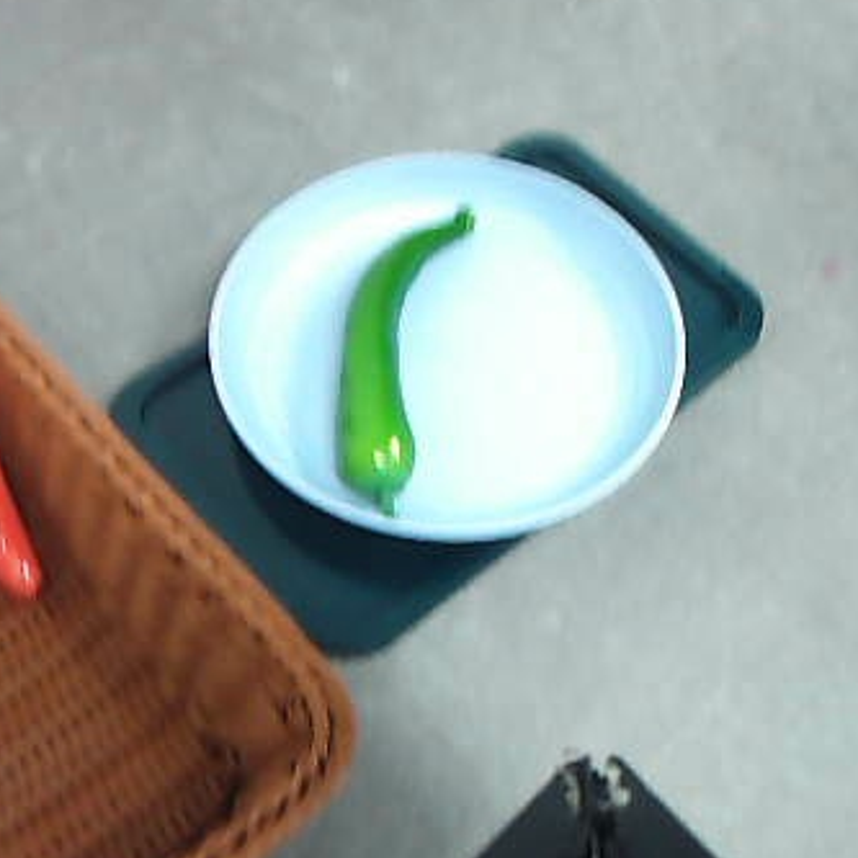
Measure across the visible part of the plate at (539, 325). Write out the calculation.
Actual size ~ 20.5 cm
Edge pixels: (209, 346), (684, 346)
Size in the image = 684 - 209 = 475 px
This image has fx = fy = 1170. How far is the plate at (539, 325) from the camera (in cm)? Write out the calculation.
Depth = focal length * actual size / size in the image = 1170 * 20.5 / 475 = 50.5 cm
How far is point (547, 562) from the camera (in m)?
0.487
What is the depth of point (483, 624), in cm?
47.1
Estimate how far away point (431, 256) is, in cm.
54.8
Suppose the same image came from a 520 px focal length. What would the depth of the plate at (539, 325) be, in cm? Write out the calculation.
Depth = focal length * actual size / size in the image = 520 * 20.5 / 475 = 22.4 cm
